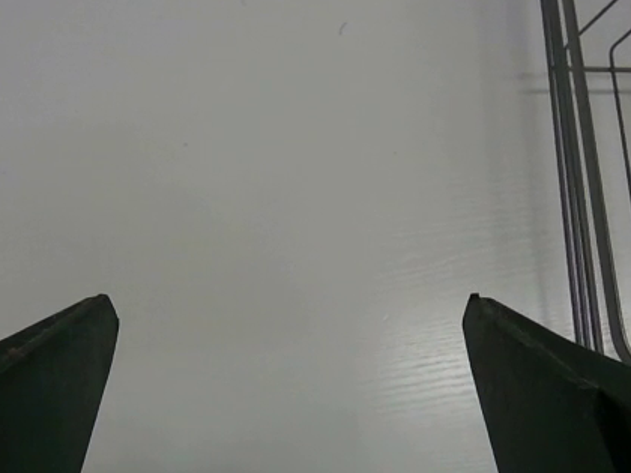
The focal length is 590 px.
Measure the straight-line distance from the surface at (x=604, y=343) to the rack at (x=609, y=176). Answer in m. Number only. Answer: 0.11
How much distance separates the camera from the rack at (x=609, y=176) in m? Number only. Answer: 0.39
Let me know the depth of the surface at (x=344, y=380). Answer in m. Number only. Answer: 0.35
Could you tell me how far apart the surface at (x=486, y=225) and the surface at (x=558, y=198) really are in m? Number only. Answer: 0.05
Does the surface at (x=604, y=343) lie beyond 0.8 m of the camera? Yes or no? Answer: No.
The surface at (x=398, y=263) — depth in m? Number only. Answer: 0.37
